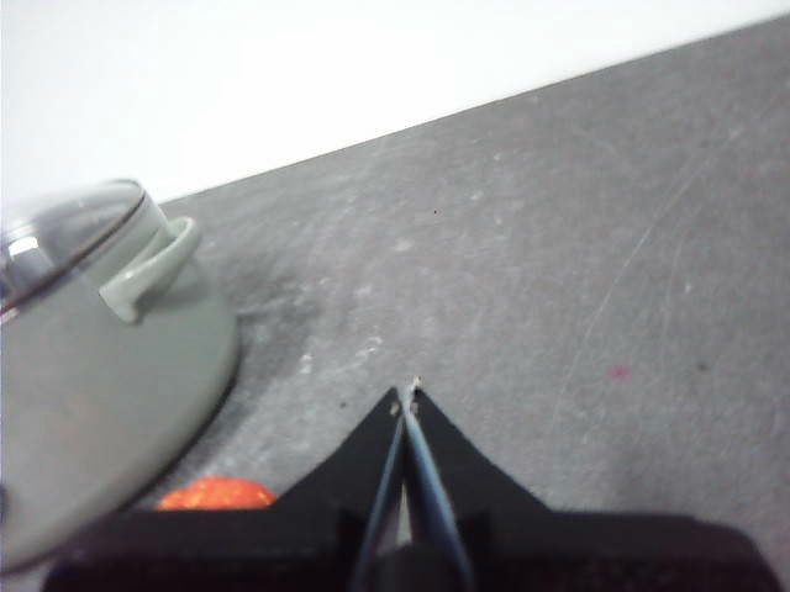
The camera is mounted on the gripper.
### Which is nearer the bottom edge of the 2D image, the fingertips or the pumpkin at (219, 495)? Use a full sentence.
The pumpkin at (219, 495) is closer to the bottom edge than the fingertips.

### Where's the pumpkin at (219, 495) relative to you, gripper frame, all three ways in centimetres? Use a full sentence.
In gripper coordinates, the offset from the fingertips to the pumpkin at (219, 495) is 7.9cm to the left, 9.4cm down and 7.6cm forward.

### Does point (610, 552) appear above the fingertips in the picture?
No.

